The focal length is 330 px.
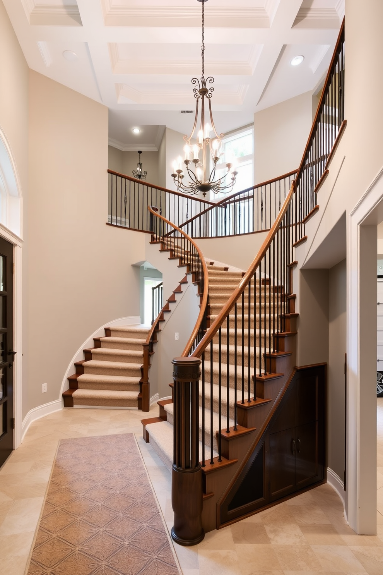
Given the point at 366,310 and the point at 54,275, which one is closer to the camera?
the point at 366,310

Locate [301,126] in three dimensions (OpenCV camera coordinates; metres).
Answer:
(2.27, -3.31, 6.75)

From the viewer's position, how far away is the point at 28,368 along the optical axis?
449 cm

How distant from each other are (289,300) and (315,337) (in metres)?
0.46

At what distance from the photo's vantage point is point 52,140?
5.05m

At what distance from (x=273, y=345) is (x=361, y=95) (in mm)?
2025

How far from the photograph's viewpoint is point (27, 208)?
448cm

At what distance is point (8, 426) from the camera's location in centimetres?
342

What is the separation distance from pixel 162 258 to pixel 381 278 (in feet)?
15.2

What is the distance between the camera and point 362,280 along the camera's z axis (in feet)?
7.36

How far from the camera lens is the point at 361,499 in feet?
7.25

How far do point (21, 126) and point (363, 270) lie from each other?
14.1 ft

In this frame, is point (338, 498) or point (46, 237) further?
point (46, 237)

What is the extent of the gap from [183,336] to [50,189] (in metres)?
3.10

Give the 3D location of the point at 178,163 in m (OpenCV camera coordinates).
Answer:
(-0.18, -1.74, 4.60)

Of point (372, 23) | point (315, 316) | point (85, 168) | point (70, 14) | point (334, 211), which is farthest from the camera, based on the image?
point (85, 168)

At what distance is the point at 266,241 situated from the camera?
9.80ft

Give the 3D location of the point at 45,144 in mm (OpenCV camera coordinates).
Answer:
(-2205, -2150, 4926)

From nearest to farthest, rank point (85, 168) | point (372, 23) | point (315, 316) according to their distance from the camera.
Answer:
1. point (372, 23)
2. point (315, 316)
3. point (85, 168)

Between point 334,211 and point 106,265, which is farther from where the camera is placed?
point 106,265

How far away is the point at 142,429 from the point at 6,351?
73.4 inches

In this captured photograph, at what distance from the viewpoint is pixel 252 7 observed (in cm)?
449

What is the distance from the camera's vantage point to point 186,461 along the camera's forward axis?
2195 mm
